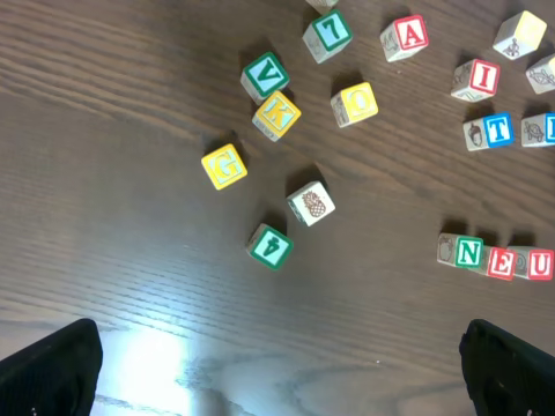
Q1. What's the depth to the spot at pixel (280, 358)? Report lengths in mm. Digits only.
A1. 362

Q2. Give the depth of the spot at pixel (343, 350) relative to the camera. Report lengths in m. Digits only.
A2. 0.374

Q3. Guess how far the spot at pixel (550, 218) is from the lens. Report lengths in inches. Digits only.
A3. 16.3

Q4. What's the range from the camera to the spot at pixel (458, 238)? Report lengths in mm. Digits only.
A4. 361

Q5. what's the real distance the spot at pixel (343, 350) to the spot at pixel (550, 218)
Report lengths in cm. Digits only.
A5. 27.5

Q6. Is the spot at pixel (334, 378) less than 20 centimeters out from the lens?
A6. no

